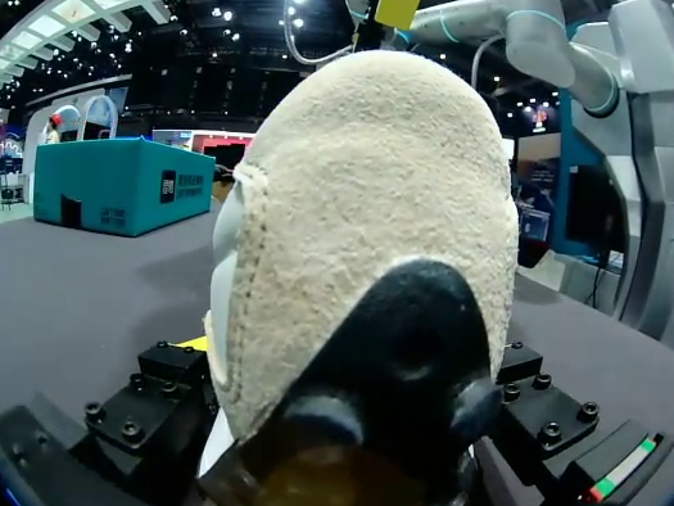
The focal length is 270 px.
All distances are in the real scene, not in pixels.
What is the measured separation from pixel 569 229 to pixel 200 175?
146.1cm

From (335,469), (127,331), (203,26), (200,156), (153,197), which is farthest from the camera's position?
(203,26)

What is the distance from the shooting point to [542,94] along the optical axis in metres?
3.372

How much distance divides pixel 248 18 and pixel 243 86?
155.2 cm

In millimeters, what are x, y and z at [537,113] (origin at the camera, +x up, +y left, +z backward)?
(2595, -3783, -3597)

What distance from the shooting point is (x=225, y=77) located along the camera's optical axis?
428.0 centimetres

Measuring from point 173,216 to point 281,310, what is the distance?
0.491m

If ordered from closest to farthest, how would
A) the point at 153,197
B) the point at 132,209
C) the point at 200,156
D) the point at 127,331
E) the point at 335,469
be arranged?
the point at 335,469
the point at 127,331
the point at 132,209
the point at 153,197
the point at 200,156

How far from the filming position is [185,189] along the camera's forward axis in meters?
0.471

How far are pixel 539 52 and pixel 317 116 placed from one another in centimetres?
48.7

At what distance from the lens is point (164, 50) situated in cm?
375.6

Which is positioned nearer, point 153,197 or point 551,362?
point 551,362

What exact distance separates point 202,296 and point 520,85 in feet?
20.231

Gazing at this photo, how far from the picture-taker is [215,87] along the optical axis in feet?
14.145

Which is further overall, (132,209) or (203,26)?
(203,26)

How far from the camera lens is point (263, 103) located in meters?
4.550

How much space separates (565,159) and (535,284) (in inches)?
75.98

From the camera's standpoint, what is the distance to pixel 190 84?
4.184m

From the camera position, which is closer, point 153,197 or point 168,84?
point 153,197

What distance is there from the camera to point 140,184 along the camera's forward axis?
304 mm

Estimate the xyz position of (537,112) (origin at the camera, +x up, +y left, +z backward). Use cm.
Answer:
(262.5, -379.0, -359.3)

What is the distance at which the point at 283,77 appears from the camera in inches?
175.33

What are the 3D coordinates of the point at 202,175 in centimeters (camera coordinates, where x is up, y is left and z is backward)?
(17.3, 31.3, -55.3)
